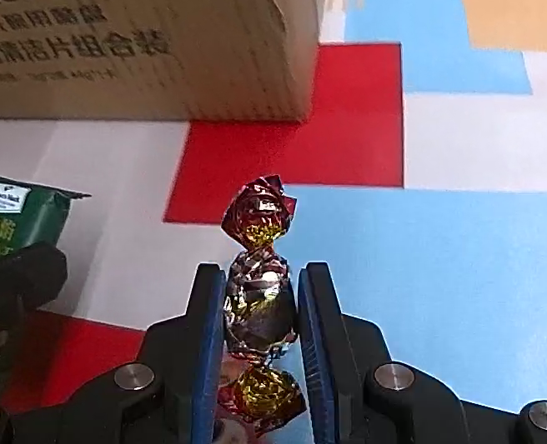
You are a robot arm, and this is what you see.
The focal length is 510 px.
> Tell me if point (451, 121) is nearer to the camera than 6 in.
no
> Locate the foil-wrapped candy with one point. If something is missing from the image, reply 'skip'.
(258, 296)
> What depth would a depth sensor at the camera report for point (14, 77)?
8.5 in
